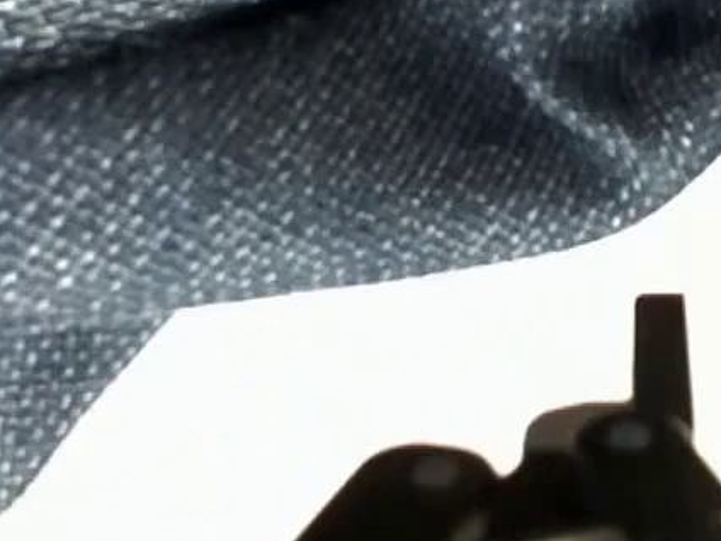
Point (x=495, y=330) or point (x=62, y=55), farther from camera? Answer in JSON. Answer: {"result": "point (x=495, y=330)"}
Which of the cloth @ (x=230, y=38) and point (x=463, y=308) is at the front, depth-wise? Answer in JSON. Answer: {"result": "cloth @ (x=230, y=38)"}
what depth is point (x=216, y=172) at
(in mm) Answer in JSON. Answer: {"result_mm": 228}
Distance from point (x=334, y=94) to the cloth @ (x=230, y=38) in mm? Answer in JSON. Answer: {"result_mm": 21}
